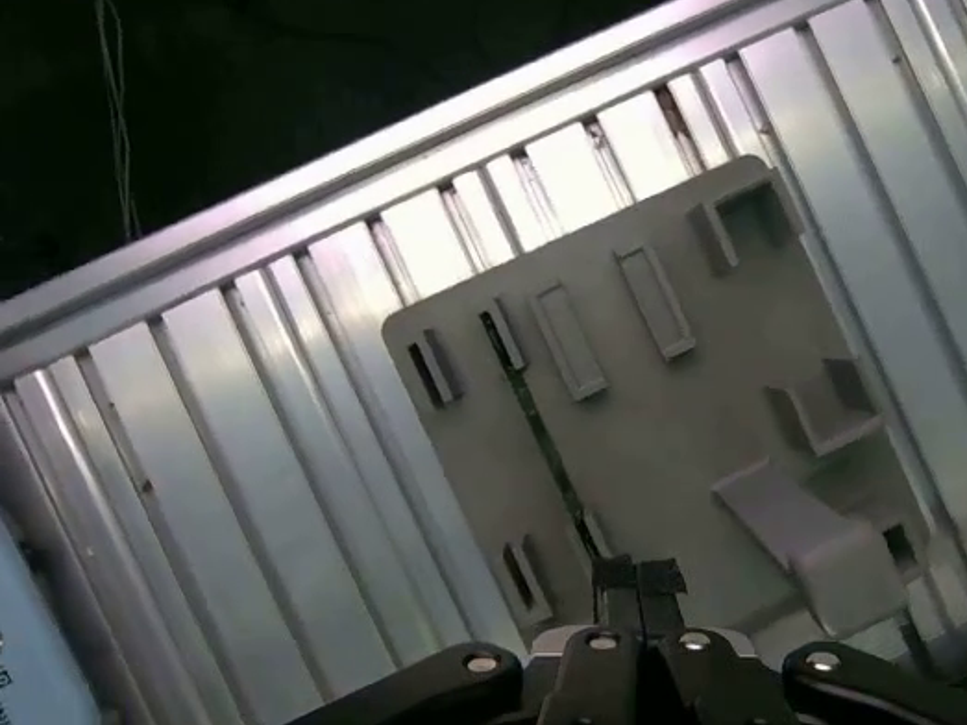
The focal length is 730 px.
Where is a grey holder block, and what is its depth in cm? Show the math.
Location: (823, 411)
Edge pixels: (781, 427), (864, 389)
Apparent span = √((864 - 781)² + (427 - 389)²) = 91 px
True span ≈ 4.2 cm
Distance from the camera = focal length · true span / apparent span = 730 · 4.2 / 91 = 33.7 cm
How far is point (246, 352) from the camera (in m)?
0.36
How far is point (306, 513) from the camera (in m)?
0.36
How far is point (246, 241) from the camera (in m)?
0.36
